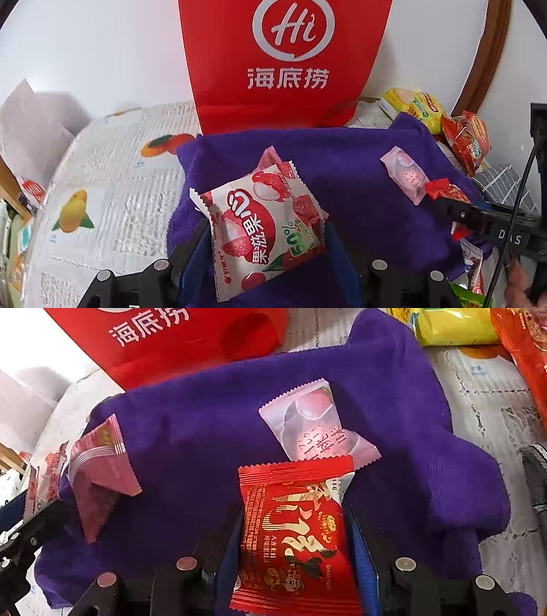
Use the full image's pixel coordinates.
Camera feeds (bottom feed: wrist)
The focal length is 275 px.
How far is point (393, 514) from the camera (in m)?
0.15
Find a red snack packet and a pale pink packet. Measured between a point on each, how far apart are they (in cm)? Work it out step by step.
Red snack packet: at (295, 539), depth ≈ 10.0 cm
Pale pink packet: at (318, 424), depth ≈ 17.8 cm
Gap in the image plane ≈ 5.1 cm
Depth gap = 17.8 - 10.0 = 7.8 cm
Total distance = √(gap in the image plane² + depth gap²) = √(5.1² + 7.8²) = 9.3 cm
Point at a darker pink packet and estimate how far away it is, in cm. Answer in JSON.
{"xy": [102, 468], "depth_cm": 17.8}
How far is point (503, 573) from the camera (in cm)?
11.2
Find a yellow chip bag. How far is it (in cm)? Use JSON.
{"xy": [447, 308], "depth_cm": 18.8}
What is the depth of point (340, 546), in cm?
9.8
